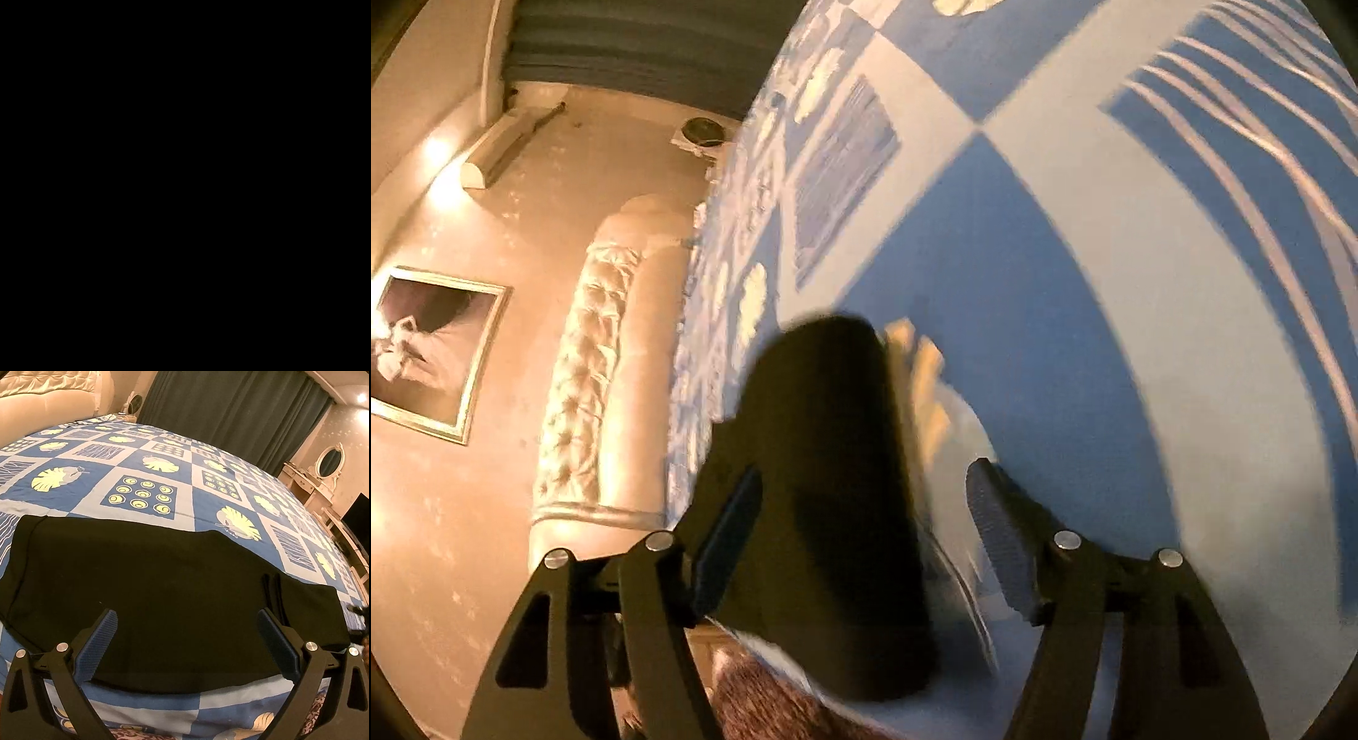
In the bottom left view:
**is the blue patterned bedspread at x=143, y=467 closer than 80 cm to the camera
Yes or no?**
yes

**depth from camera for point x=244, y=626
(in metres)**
0.194 m

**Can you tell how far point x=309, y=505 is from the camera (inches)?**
71.0 in

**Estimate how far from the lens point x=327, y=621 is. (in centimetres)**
24.9 cm

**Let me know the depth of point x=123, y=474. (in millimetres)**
377 mm

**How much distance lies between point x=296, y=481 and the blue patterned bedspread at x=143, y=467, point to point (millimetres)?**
2550 mm

